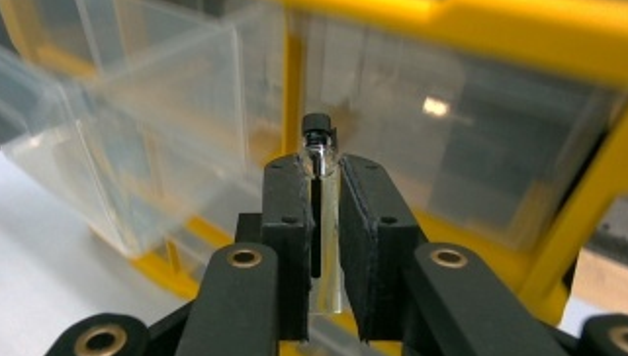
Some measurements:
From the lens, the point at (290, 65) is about 18.8 cm away.
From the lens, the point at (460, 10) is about 13.1 cm away.
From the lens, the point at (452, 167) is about 17.8 cm away.
